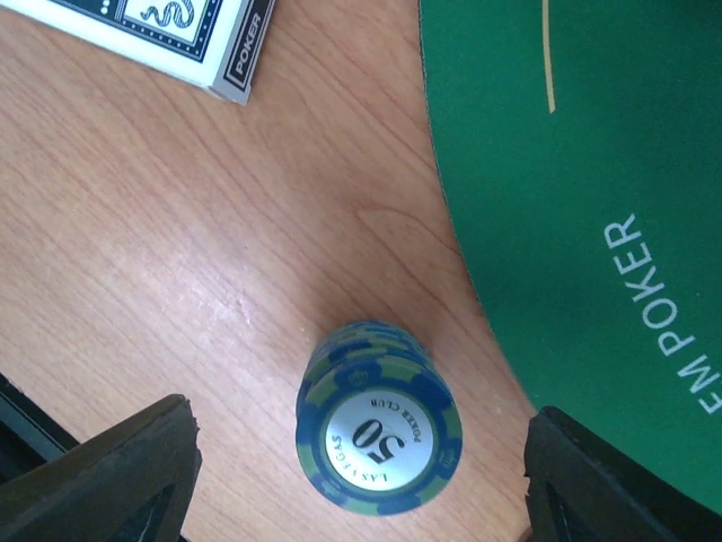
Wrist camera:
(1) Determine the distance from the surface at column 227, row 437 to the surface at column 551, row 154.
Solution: Around 13.8cm.
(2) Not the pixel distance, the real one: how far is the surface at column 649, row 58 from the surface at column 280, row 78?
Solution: It's about 10.8cm.
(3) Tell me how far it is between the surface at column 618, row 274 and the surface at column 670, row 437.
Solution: Approximately 5.8cm.
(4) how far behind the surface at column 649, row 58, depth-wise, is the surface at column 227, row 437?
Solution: Roughly 2.3cm farther from the camera.
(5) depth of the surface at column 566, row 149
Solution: Somewhere near 13.1cm.
